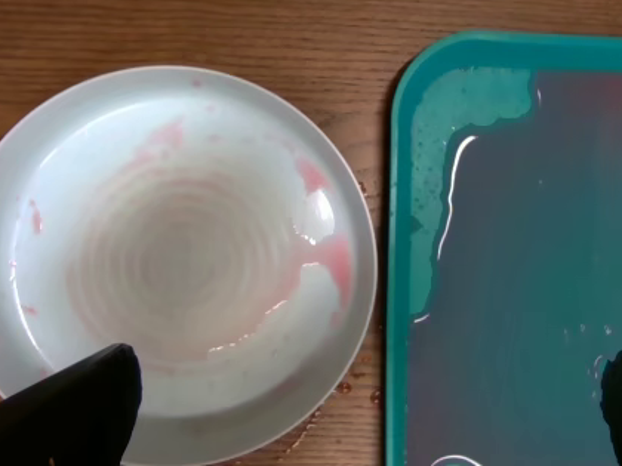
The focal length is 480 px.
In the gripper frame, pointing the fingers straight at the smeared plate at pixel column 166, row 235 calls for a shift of 10 centimetres left and 5 centimetres down.
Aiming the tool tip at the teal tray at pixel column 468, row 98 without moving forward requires 5 centimetres right and 1 centimetre up.
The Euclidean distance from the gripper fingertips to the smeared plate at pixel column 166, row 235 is 18 centimetres.
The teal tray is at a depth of 27 centimetres.
